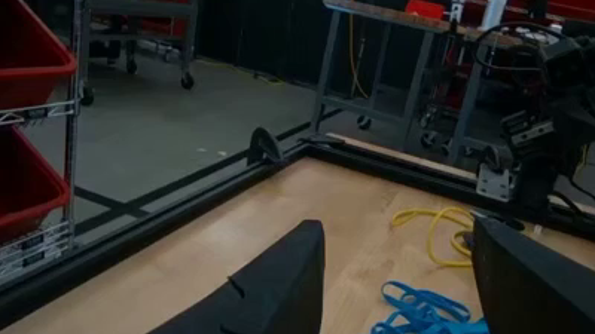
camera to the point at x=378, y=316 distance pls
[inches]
16.5 in
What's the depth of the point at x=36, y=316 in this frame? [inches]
14.5 in
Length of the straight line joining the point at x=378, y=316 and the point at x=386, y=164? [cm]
40.6 cm
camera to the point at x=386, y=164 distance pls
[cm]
79.3 cm
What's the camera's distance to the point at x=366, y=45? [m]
3.528 m
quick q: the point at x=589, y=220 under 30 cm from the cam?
no
